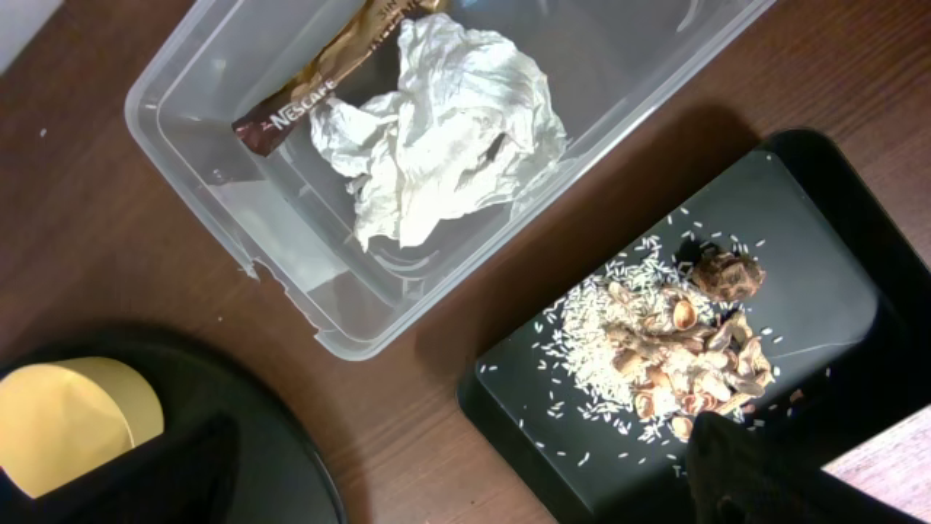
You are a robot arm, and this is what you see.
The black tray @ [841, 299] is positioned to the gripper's right.
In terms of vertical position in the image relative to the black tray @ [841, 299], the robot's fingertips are further down.
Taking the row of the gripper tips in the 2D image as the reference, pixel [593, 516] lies below it.
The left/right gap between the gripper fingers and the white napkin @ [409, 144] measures 3.3 centimeters left.
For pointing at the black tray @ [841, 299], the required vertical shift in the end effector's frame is down.
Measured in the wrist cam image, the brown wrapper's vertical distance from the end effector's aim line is 2.3 centimeters up.
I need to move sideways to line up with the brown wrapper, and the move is 12.7 centimeters left.
